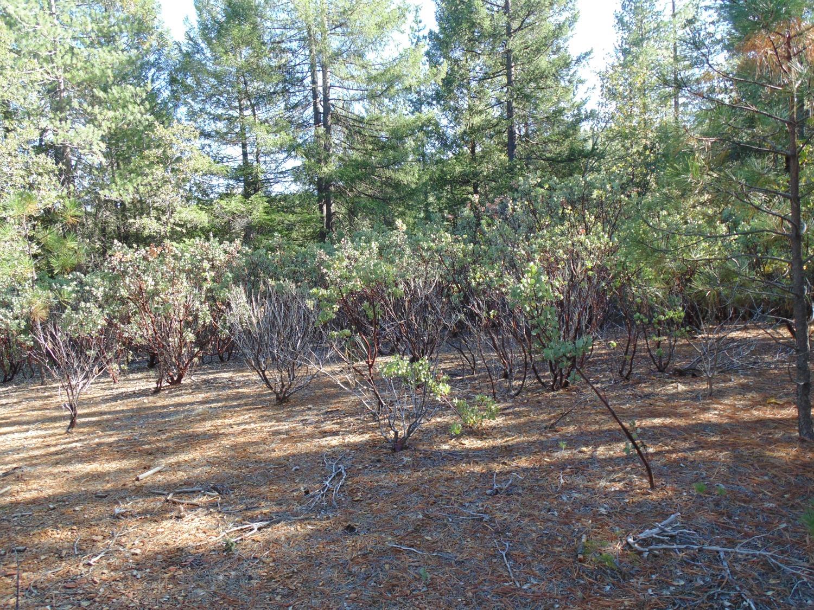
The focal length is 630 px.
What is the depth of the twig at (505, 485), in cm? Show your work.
Edges: (486, 494), (513, 472)
Real span ≈ 25.7 cm
Span in the image = √((513 - 486)² + (494 - 472)²) = 35 px
Distance from the camera = focal length × real span / span in the image = 630 × 25.7 / 35 = 462.6 cm
